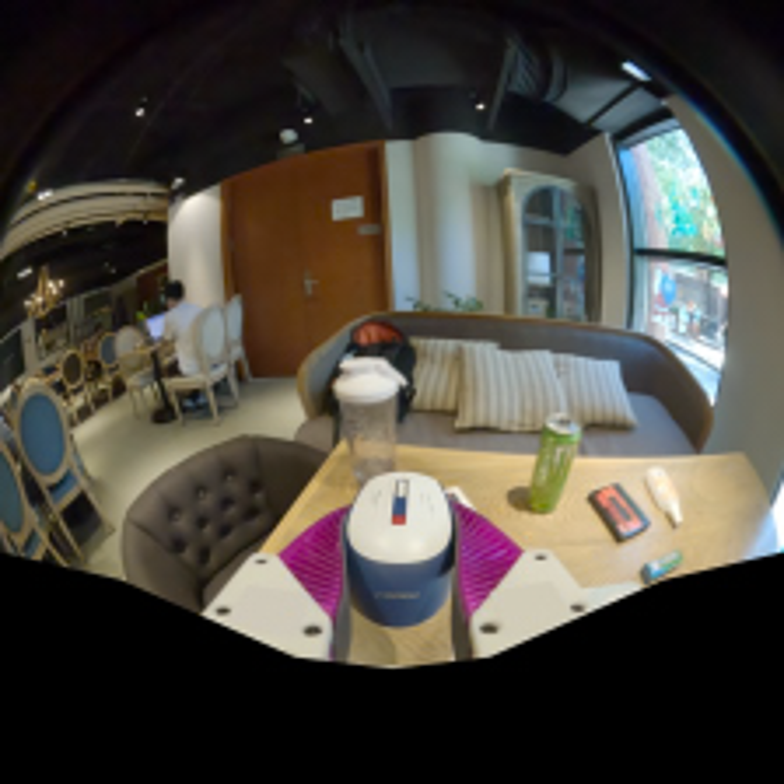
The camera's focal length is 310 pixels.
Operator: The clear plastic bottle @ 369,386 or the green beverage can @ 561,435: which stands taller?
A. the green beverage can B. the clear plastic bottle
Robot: B. the clear plastic bottle
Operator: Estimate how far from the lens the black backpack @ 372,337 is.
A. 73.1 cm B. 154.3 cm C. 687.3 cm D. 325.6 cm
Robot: B. 154.3 cm
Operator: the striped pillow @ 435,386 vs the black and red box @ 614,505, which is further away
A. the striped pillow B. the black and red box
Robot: A. the striped pillow
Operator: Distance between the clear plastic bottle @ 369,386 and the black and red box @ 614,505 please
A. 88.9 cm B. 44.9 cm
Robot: B. 44.9 cm
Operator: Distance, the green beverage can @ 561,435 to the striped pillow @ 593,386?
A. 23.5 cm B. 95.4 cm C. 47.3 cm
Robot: B. 95.4 cm
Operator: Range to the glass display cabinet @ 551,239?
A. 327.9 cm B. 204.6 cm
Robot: B. 204.6 cm
